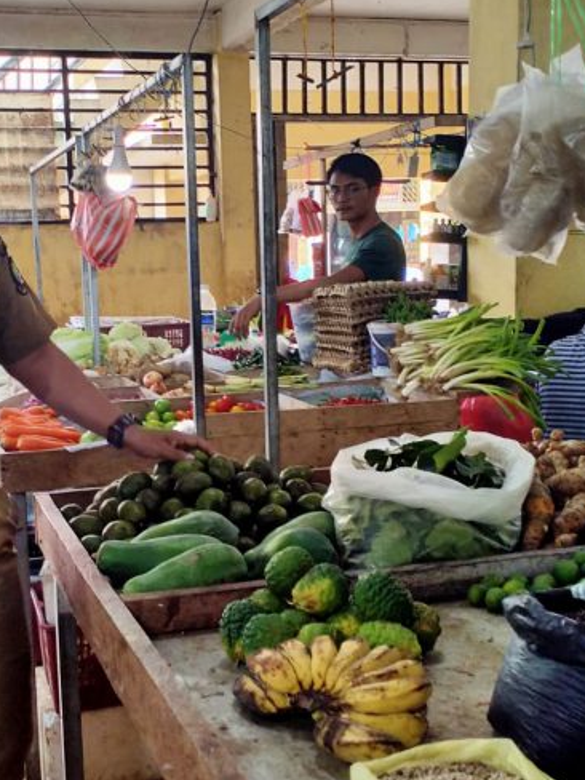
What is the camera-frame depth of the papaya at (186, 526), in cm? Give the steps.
Opposite edges: (136, 535), (239, 540)
True size across the view ≈ 24.7 cm
Apparent size = √((239 − 136)² + (540 − 535)²) = 103 px
Focal length ≈ 1030 px
Distance = focal length × true size / apparent size = 1030 × 24.7 / 103 = 247.0 cm
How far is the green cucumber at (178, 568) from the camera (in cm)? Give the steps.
Opposite edges: (122, 588), (247, 565)
True size across the view ≈ 27.5 cm
Apparent size = √((247 − 122)² + (588 − 565)²) = 127 px
Distance = focal length × true size / apparent size = 1030 × 27.5 / 127 = 223.0 cm
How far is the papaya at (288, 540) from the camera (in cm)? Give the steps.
Opposite edges: (245, 557), (332, 542)
True size across the view ≈ 19.6 cm
Apparent size = √((332 − 245)² + (557 − 542)²) = 88 px
Distance = focal length × true size / apparent size = 1030 × 19.6 / 88 = 229.4 cm
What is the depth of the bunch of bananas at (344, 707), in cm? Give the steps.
Opposite edges: (234, 688), (427, 708)
True size across the view ≈ 29.6 cm
Apparent size = √((427 − 234)² + (708 − 688)²) = 194 px
Distance = focal length × true size / apparent size = 1030 × 29.6 / 194 = 157.2 cm
